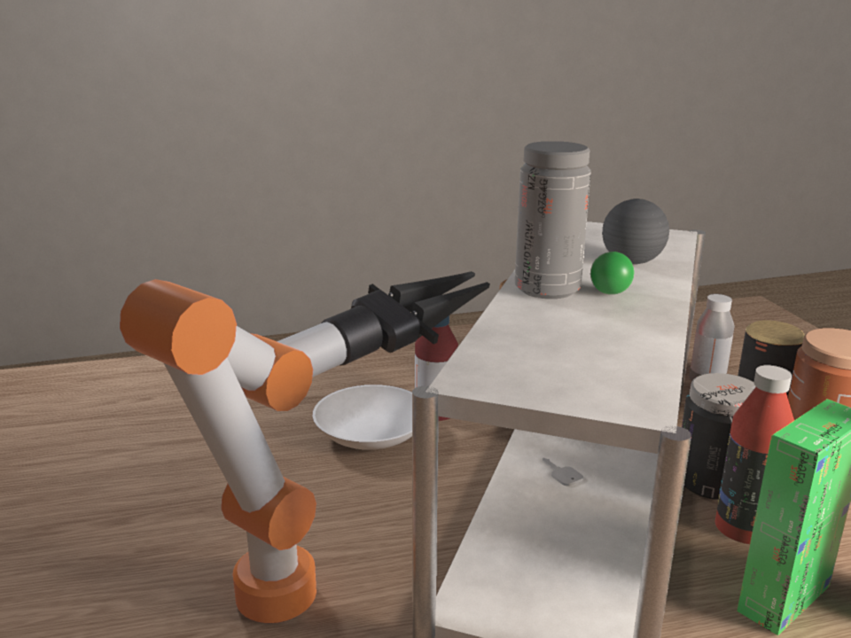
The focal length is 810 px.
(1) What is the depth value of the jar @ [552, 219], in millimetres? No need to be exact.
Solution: around 706 mm
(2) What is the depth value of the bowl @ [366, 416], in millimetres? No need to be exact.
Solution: around 988 mm
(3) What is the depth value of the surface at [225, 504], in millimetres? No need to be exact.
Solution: around 659 mm
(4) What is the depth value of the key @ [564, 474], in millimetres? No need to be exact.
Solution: around 845 mm
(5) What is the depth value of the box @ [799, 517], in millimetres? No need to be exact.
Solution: around 623 mm
